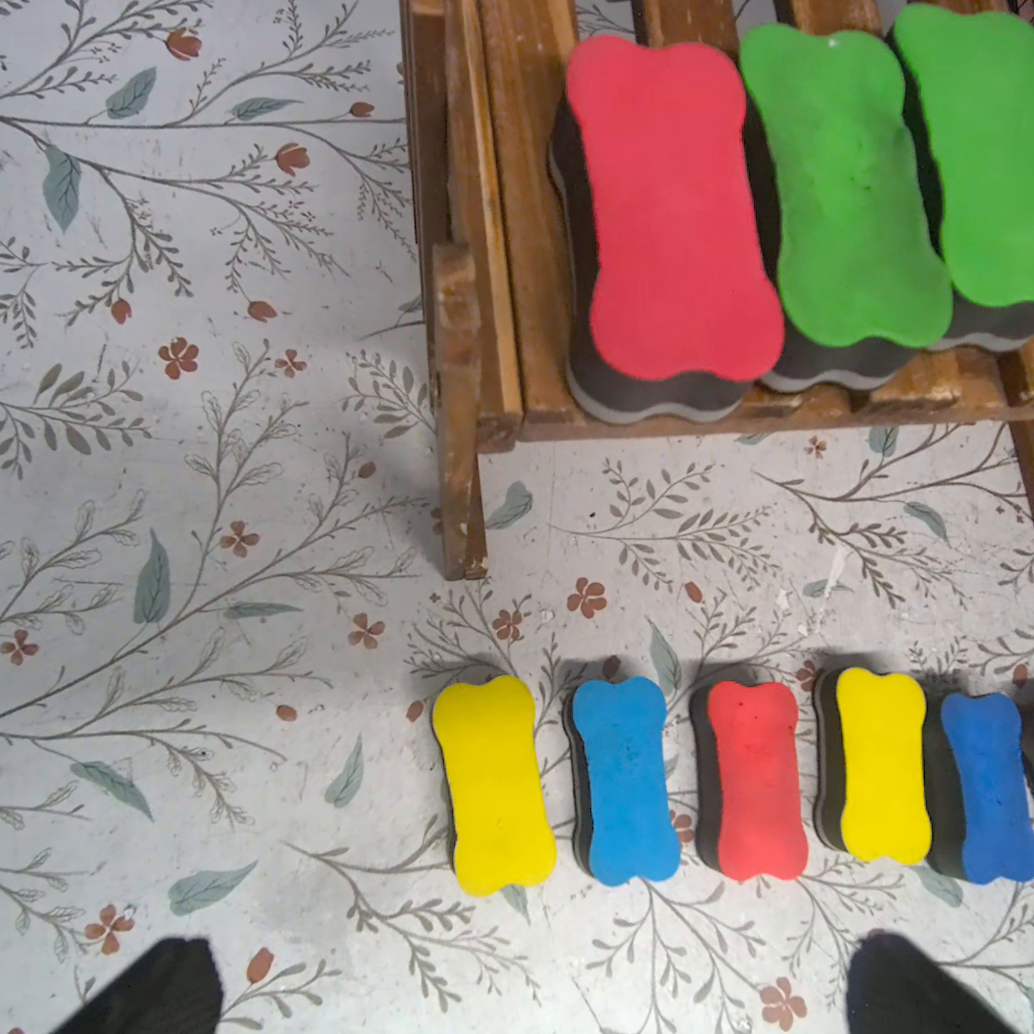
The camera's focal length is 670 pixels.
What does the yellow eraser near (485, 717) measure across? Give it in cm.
3.4 cm.
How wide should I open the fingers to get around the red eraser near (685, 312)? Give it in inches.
1.2 in.
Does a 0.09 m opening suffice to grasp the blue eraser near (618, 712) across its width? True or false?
True.
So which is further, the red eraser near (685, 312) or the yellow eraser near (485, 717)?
The yellow eraser.
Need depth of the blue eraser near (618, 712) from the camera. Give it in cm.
26.2 cm.
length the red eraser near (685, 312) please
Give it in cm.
6.4 cm.
